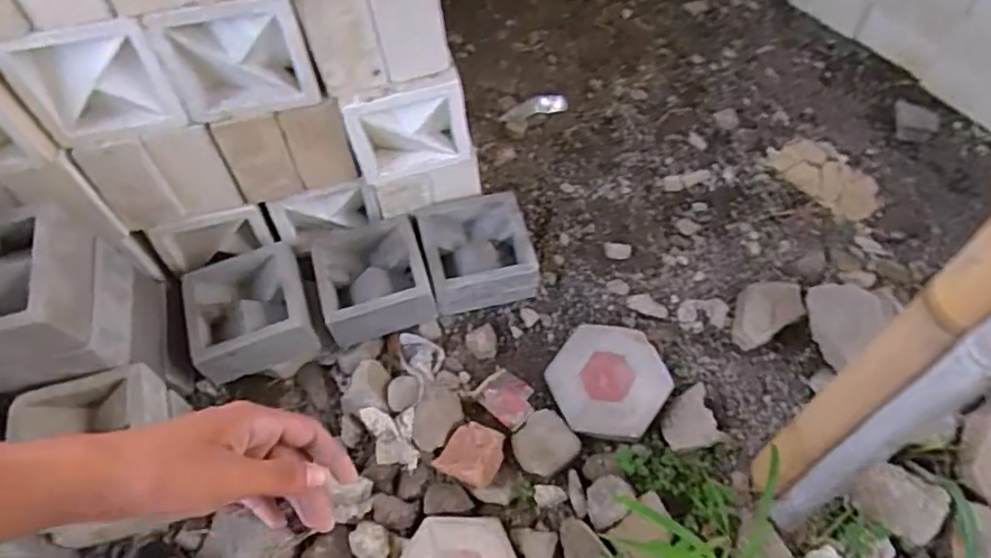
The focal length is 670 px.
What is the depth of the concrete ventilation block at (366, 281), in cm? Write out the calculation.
Edge pixels: (354, 228), (386, 335)
Physical size: about 22.6 cm
Apparent size = sqrt((386 - 354)^2 + (335 - 228)^2) = 112 px
Depth = focal length * physical size / apparent size = 670 * 22.6 / 112 = 135.2 cm
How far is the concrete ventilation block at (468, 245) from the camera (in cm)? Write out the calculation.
Edge pixels: (464, 197), (493, 306)
Physical size: about 23.1 cm
Apparent size = sqrt((493 - 464)^2 + (306 - 197)^2) = 113 px
Depth = focal length * physical size / apparent size = 670 * 23.1 / 113 = 137.0 cm
